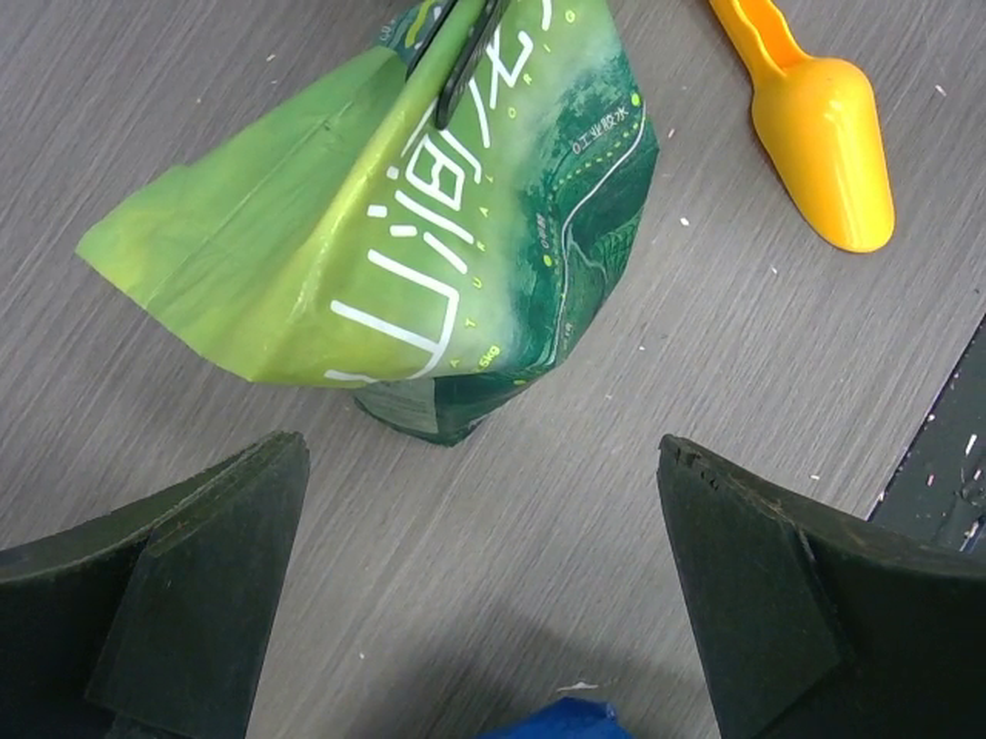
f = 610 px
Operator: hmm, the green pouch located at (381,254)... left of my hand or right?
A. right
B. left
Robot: B.
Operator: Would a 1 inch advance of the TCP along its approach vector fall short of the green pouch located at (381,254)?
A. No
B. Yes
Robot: B.
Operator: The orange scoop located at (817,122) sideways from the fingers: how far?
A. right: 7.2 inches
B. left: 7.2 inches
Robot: A.
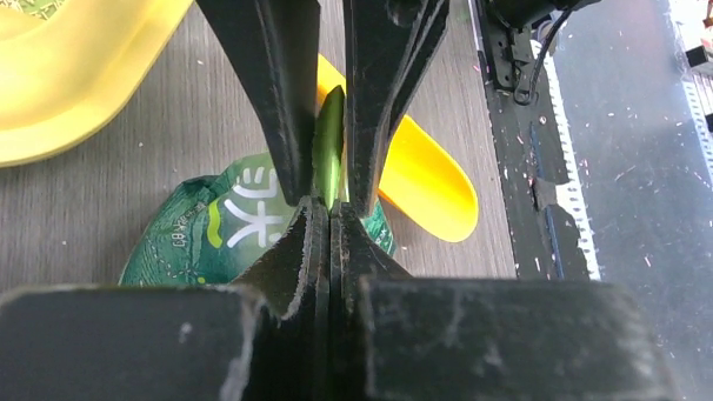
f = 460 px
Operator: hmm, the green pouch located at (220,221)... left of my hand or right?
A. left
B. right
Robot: A.
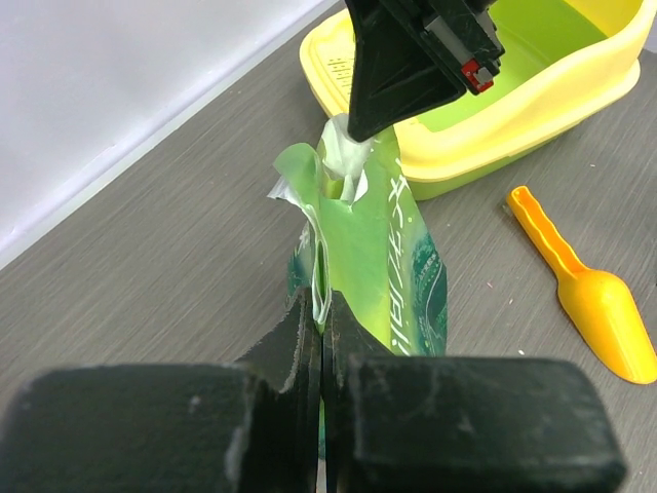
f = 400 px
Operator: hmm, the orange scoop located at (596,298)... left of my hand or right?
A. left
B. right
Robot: B.
